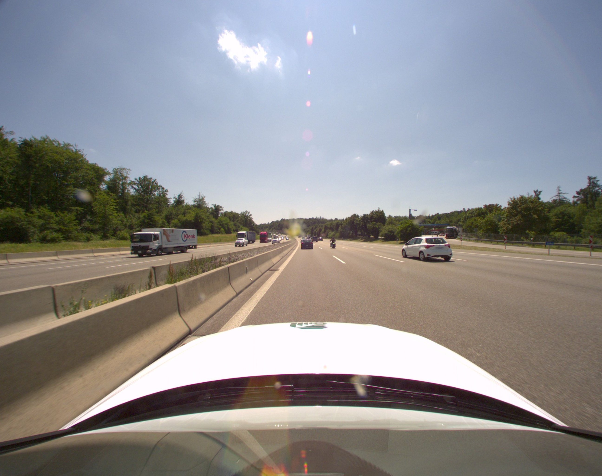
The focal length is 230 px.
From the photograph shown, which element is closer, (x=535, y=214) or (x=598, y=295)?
(x=598, y=295)

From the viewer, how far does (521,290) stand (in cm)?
604

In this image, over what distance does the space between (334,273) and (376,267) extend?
9.58 ft

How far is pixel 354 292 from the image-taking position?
6237 mm

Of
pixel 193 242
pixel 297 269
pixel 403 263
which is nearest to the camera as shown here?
pixel 297 269

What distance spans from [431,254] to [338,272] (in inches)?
258

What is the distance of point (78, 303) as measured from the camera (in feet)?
12.4

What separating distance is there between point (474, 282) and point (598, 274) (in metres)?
5.11

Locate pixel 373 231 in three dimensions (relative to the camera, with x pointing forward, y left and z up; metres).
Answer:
(75.18, -22.79, 1.61)

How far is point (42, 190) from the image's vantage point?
2222 inches

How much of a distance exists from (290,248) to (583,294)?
993 inches

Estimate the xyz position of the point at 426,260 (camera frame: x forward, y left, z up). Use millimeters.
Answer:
(13677, -7383, -1438)

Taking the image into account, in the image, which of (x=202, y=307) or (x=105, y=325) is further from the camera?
(x=202, y=307)

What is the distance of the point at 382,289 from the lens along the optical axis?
254 inches

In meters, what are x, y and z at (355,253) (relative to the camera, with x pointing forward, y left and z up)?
(20.68, -4.64, -1.57)

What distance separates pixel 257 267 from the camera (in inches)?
373

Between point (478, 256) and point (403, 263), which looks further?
point (478, 256)

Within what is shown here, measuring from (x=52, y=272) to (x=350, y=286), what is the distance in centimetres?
1622

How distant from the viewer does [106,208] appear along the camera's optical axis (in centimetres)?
5246

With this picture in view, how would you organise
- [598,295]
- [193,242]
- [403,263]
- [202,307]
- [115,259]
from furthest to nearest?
[193,242]
[115,259]
[403,263]
[598,295]
[202,307]

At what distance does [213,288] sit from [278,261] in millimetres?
9984

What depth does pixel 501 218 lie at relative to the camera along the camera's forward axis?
54.5m

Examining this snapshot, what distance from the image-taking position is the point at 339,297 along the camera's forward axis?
5.83 meters
